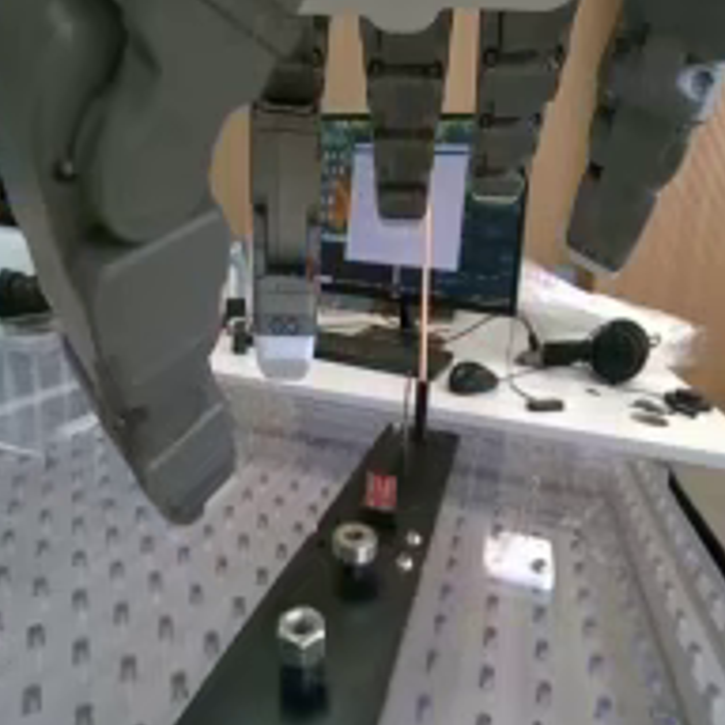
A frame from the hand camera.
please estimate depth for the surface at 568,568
approx. 30.0 centimetres

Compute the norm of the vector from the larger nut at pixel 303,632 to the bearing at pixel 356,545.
approx. 5.9 centimetres

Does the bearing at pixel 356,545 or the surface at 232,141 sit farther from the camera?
the surface at 232,141

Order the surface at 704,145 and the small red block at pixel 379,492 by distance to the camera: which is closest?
the small red block at pixel 379,492

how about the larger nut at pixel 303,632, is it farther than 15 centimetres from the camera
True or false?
true

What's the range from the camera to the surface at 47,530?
approx. 30.5 centimetres

